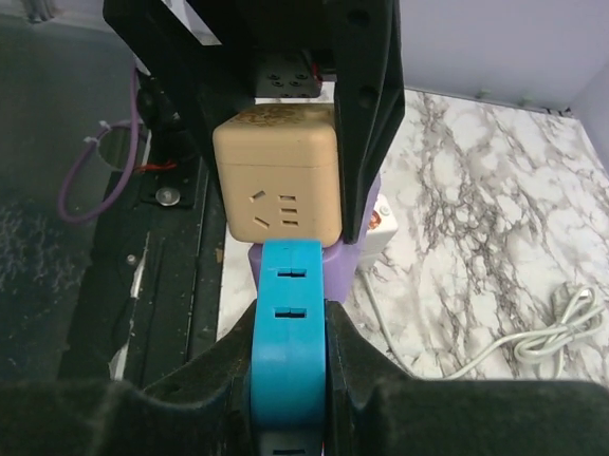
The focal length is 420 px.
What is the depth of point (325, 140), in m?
0.174
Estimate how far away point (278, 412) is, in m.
0.089
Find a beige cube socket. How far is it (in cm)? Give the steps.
Position in the image: (277, 148)
Edge pixels: (219, 178), (338, 173)
Span in the image = √((338 − 219)² + (178 − 173)²) = 119 px
True span ≈ 5.5 cm
Depth = focal length × true span ÷ span in the image = 420 × 5.5 ÷ 119 = 19.4 cm
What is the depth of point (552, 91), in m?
0.880
